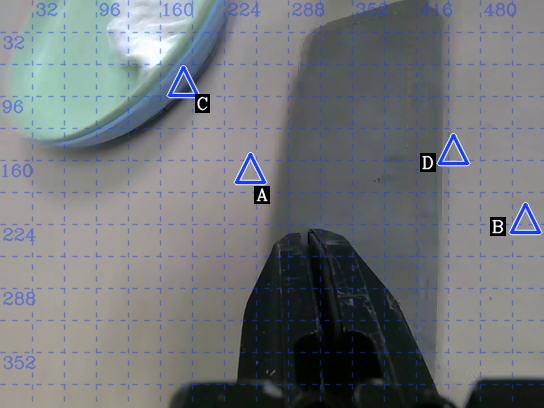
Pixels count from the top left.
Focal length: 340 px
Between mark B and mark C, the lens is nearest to mark B.
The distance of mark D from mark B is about 3.4 centimetres.
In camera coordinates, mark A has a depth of 16.2 centimetres.
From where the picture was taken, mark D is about 12.7 centimetres away.
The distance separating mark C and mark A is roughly 7.1 centimetres.
